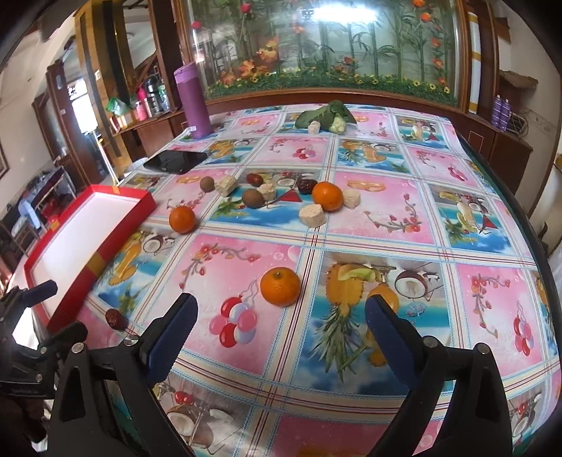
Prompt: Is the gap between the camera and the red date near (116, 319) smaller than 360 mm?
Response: Yep

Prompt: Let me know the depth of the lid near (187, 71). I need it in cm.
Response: The camera is 39.4 cm from the lid near (187, 71).

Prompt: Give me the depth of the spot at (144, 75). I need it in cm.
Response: I'd estimate 134.0 cm.

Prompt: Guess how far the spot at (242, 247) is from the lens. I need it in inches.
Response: About 8.8 in.

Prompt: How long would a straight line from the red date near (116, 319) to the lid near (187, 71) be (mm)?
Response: Roughly 554 mm.

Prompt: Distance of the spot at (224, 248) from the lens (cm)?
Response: It's 22.6 cm away.

